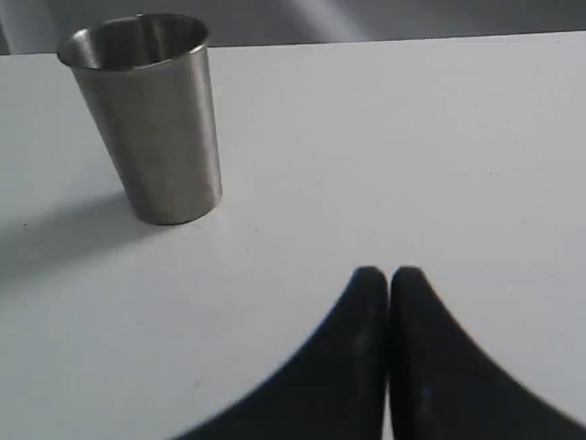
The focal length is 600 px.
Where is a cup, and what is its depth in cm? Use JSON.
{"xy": [147, 117], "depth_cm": 35.8}
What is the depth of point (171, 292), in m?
0.36
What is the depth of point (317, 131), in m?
0.52
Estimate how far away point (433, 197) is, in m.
0.44
